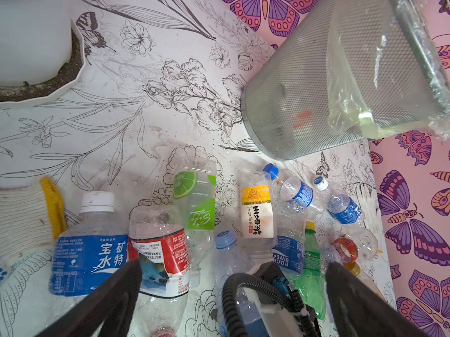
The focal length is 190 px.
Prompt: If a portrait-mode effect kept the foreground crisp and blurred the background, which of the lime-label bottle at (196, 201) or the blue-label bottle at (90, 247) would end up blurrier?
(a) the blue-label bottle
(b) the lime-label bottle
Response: b

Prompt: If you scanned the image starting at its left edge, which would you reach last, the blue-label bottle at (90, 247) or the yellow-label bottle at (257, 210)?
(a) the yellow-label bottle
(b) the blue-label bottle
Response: a

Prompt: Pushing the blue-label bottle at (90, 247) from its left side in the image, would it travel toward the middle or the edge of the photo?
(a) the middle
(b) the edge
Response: a

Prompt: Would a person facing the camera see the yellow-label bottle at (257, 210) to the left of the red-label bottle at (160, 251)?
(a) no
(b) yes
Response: b

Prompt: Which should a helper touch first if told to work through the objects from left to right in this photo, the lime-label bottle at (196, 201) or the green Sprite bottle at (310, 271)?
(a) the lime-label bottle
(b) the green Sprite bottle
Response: a

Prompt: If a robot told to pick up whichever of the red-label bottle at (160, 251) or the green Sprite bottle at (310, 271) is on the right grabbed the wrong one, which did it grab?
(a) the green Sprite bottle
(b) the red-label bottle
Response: b

